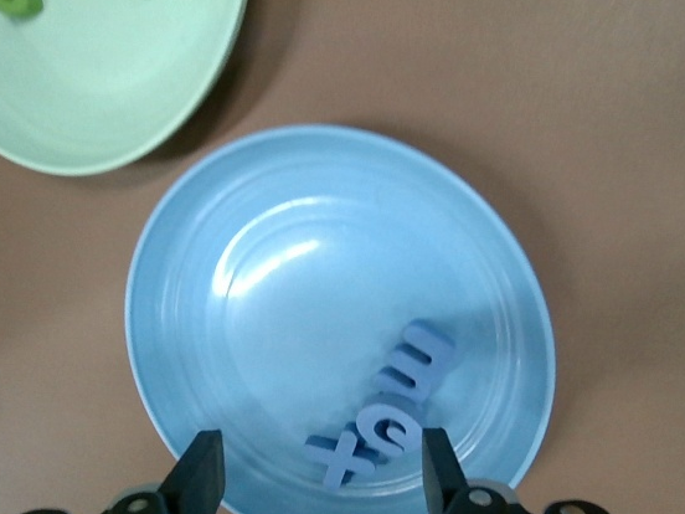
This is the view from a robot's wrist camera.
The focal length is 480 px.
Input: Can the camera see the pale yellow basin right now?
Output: no
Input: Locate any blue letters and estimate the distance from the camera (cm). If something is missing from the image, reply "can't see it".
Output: (x=382, y=416), 22 cm
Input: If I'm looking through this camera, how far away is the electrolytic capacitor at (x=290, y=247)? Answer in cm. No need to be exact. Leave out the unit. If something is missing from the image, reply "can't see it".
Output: can't see it
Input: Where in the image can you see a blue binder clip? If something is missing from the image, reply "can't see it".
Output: can't see it
